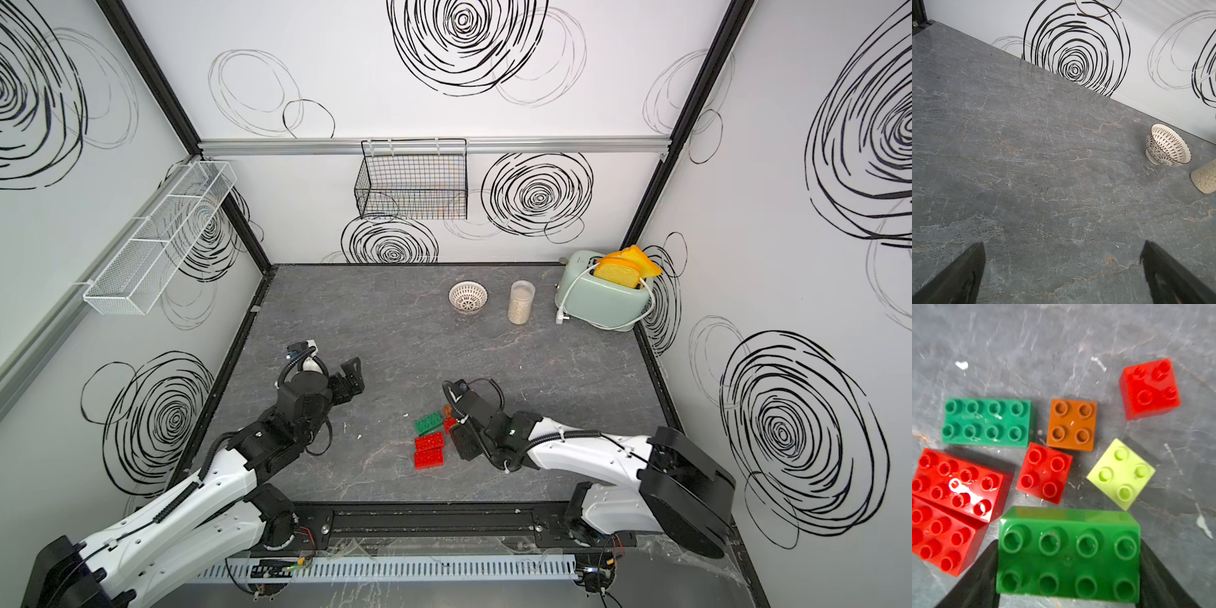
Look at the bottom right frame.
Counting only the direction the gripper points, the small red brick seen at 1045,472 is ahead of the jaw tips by four centimetres.
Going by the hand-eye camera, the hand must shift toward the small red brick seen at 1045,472 up.
